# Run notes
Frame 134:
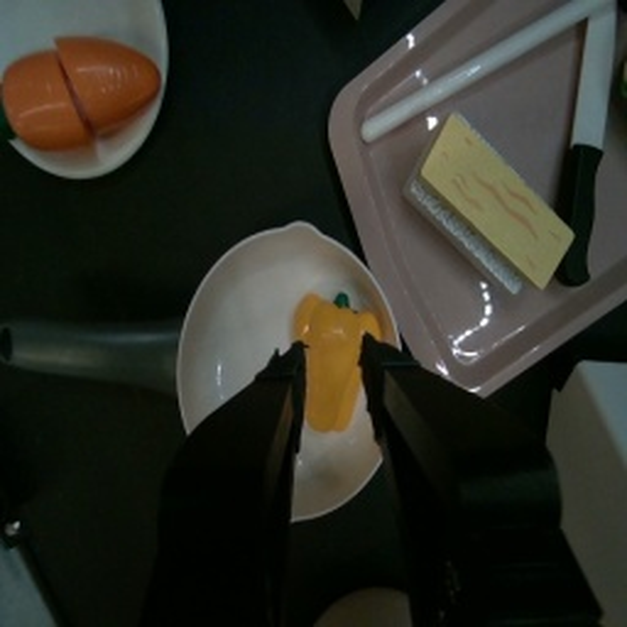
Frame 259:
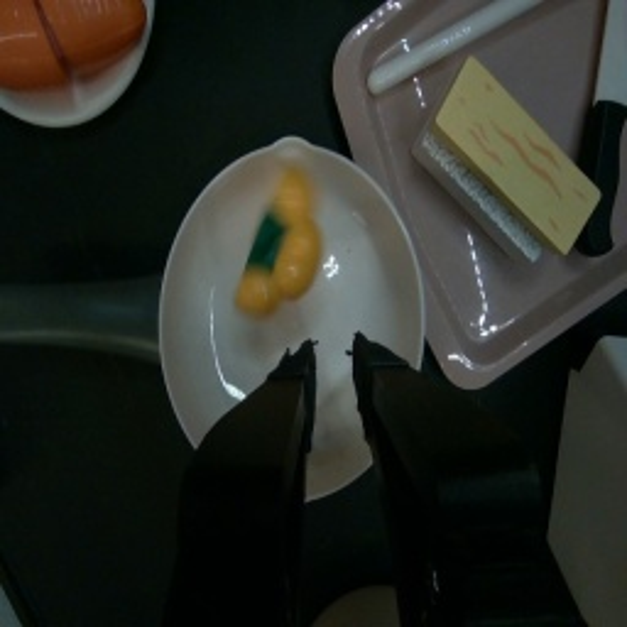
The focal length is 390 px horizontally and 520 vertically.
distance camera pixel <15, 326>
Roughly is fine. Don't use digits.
Seven inches.
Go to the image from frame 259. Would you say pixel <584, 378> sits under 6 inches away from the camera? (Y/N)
N.
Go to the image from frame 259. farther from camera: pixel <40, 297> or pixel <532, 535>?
Pixel <40, 297>.
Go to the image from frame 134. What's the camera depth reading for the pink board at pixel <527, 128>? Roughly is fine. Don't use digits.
Eight inches.
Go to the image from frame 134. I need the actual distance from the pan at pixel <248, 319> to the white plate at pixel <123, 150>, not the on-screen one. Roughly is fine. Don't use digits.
Four inches.
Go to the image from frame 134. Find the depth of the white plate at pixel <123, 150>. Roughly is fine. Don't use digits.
Eight inches.
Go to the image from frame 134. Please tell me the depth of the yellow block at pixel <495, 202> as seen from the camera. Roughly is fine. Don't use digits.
Seven inches.
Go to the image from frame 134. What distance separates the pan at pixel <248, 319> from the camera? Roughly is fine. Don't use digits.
Eight inches.
